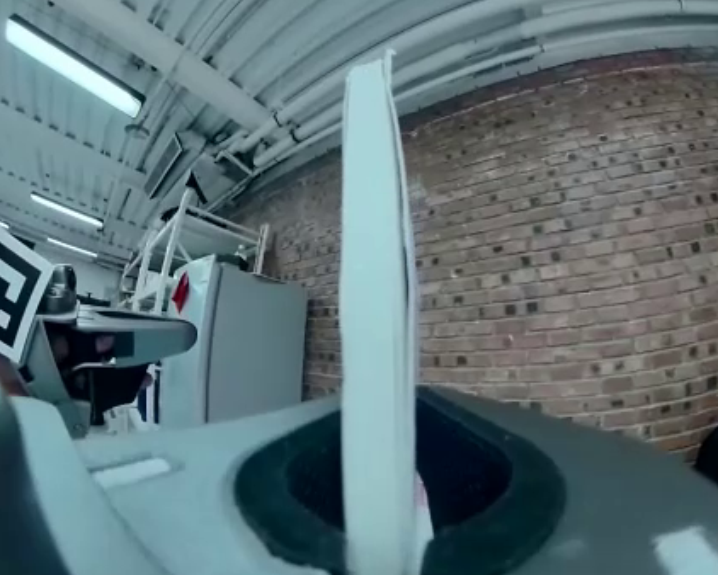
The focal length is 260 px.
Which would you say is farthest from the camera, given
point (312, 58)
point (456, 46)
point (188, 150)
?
point (188, 150)

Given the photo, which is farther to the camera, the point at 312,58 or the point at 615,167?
the point at 312,58

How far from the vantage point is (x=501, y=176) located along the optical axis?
922mm

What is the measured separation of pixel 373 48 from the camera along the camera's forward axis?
118.4cm

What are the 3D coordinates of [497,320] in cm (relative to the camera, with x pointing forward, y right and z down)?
(85.3, 50.3, 13.2)

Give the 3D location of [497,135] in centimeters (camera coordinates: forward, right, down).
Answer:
(95.2, 63.2, -71.0)

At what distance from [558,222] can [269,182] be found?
2151 mm

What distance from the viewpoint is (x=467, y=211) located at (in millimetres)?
996

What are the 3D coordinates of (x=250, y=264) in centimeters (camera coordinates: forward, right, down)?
(179.9, -77.2, -15.3)

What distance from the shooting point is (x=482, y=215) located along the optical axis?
37.42 inches

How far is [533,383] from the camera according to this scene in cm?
73.7

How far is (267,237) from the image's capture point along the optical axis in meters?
1.900

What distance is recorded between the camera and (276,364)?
118.5 cm

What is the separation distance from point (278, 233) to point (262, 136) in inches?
26.69

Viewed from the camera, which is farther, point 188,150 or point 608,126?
point 188,150

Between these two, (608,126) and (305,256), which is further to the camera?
(305,256)

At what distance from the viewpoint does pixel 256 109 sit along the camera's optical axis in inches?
63.34

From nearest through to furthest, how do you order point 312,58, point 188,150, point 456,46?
point 456,46 → point 312,58 → point 188,150

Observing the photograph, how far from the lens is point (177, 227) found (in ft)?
4.243

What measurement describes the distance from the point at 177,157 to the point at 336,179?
1474mm

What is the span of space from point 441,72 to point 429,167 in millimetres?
534

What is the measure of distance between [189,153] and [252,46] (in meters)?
1.045

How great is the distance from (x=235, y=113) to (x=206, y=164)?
53.6cm
